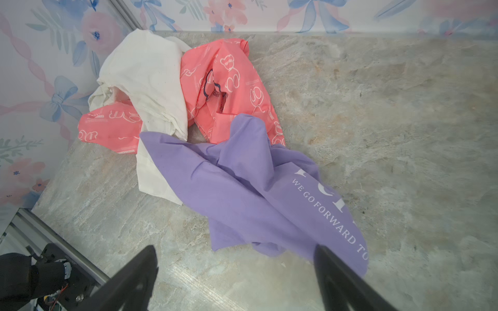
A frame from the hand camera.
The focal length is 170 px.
To land on the lavender cloth at 251,184, should the coral-pink cloth at 223,90 move up or down on screen?
Answer: Down
Which way do we move the coral-pink cloth at 223,90 to line it up with the gripper, right or left in the photo?
Answer: Right
Is the end effector offset to the left relative to the lavender cloth at 251,184?
Answer: Yes
